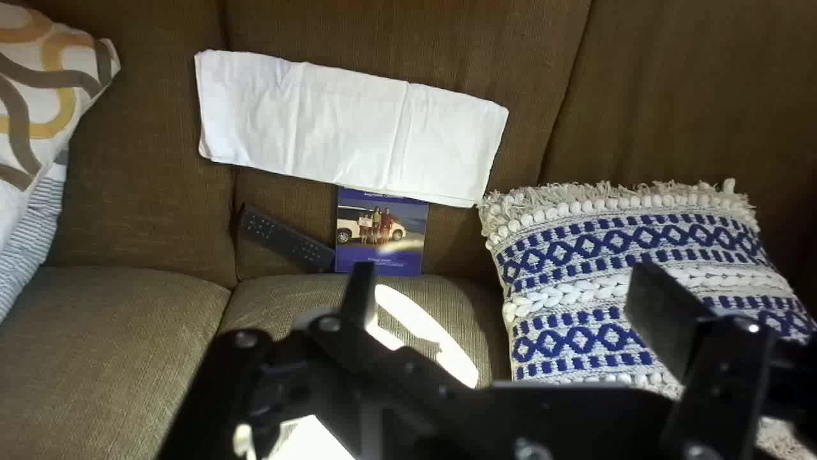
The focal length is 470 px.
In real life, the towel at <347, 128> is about 0.467 m long.
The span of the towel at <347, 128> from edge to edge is 0.177 m.
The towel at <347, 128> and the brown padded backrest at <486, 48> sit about 0.244 m from each other.
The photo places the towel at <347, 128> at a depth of 0.741 m.
